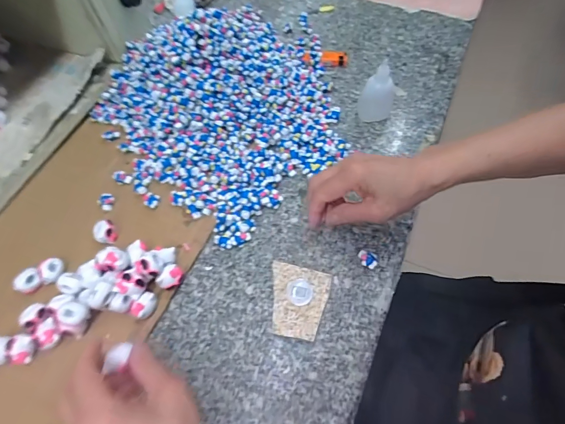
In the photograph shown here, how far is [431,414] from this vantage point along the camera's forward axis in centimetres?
37.0

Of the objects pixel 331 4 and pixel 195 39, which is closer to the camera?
pixel 195 39

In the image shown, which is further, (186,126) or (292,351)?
(186,126)

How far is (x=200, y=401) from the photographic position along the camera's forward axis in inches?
12.50

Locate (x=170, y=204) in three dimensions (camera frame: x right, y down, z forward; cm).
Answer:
(-13.2, -0.9, 41.8)

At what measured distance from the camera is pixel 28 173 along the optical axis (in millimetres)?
442

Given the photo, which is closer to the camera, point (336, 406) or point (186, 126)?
point (336, 406)

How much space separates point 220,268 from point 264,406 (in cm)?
14.2

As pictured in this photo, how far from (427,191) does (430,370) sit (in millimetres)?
216

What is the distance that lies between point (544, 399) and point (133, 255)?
1.165 feet

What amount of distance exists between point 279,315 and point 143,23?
0.50 meters

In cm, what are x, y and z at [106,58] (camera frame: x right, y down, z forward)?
(-26.4, -23.0, 52.9)

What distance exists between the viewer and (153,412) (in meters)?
0.23

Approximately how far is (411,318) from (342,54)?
1.318 feet

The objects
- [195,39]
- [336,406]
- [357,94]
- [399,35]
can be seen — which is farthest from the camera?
[399,35]

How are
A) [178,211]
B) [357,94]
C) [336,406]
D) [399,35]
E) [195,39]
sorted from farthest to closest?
1. [399,35]
2. [357,94]
3. [195,39]
4. [178,211]
5. [336,406]

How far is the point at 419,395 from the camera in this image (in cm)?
38.7

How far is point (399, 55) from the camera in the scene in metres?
0.56

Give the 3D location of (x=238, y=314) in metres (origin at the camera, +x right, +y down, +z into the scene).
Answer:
(-0.045, 0.104, 0.358)

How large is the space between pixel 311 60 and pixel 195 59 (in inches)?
7.01

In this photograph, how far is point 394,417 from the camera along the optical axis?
385 millimetres

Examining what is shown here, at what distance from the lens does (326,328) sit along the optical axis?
1.142ft

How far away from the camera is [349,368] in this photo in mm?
329
